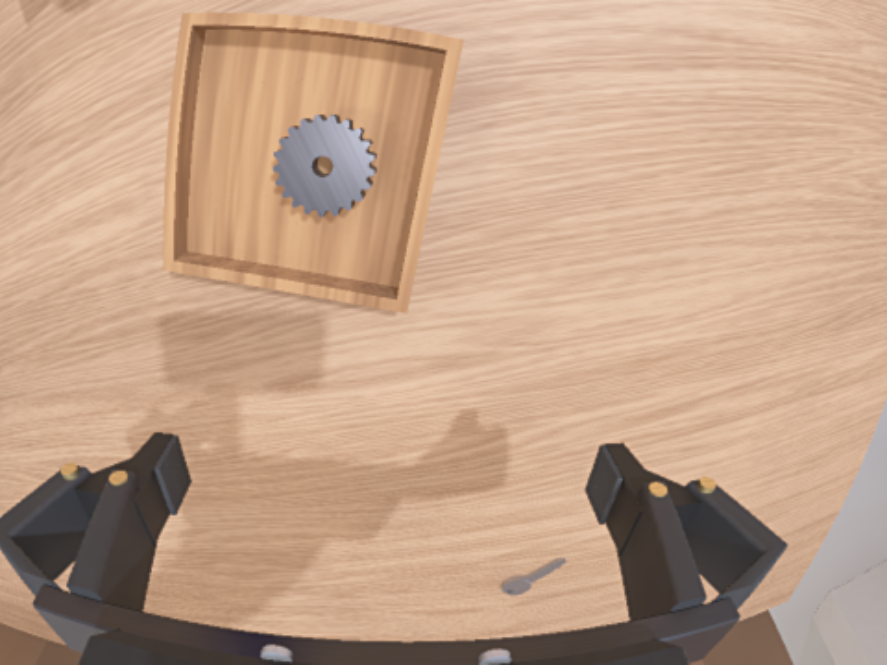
tool-frame up/down offset to the tray at column 246, row 122:
84 mm up.
the gear at column 313, row 178 from gripper fingertips:
101 mm.
sideways move to the tray at column 246, row 122:
52 mm to the left.
